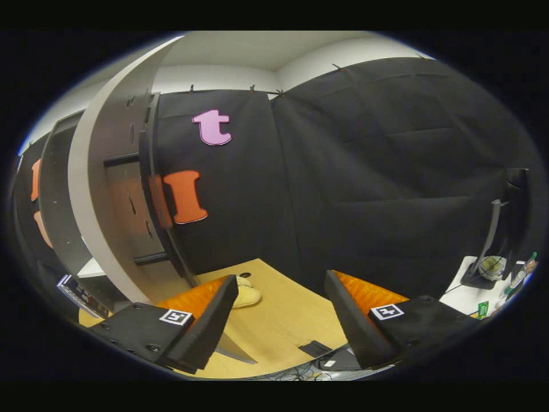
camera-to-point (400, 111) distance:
26.0 inches
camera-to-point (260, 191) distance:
43.8 inches
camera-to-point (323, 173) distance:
42.3 inches
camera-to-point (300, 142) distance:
45.6 inches
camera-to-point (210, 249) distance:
37.7 inches
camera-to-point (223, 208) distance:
39.0 inches
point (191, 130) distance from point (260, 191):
22.8 inches
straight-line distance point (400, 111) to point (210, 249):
51.5 inches
